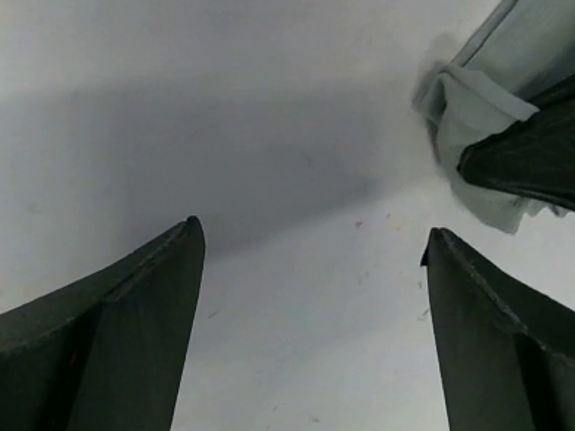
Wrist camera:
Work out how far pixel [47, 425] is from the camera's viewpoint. Approximately 0.077 m.
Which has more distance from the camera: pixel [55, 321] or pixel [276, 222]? Pixel [276, 222].
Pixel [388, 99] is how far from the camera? Approximately 0.181 m.
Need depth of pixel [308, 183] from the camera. Approximately 0.182 m.
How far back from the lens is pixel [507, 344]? Approximately 0.080 m.
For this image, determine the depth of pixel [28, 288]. Approximately 0.162 m.
